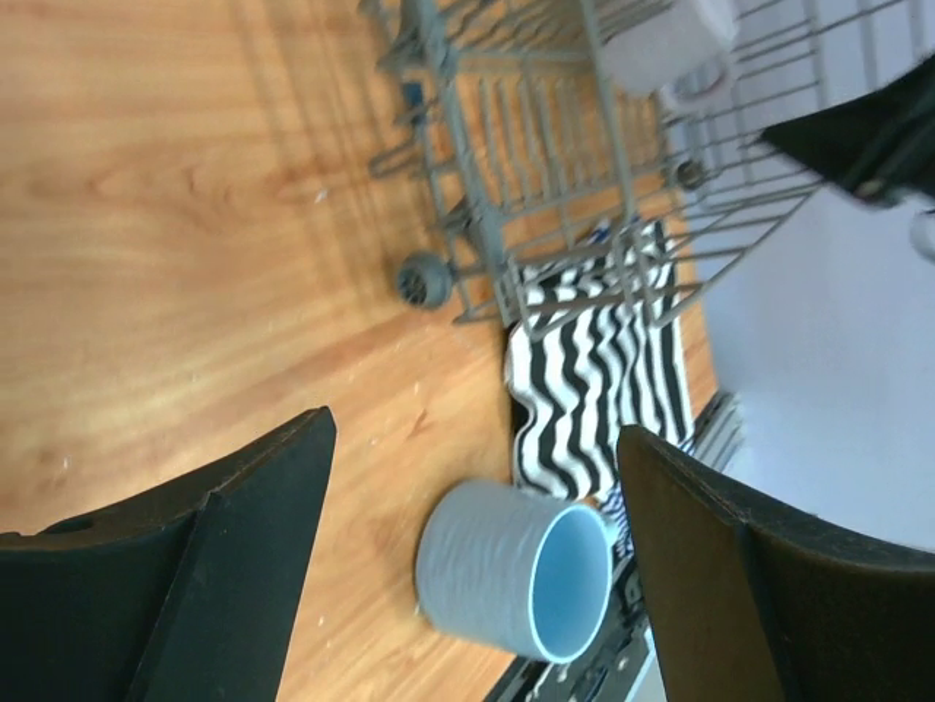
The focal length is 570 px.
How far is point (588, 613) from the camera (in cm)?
35.9
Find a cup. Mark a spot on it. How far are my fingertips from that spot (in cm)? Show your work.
Where the fingertips would meet: at (473, 427), depth ≈ 14.9 cm
Cup: at (514, 563), depth ≈ 31.3 cm
Forward = object depth - fingertip depth = 31.3 - 14.9 = 16.4 cm
Right of the fingertips ≈ 2.2 cm
Down from the fingertips ≈ 9.5 cm
Distance = √(forward² + right² + down²) = √(16.4² + 2.2² + 9.5²) = 19.1 cm
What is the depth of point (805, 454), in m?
0.813
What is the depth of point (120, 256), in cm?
24.0
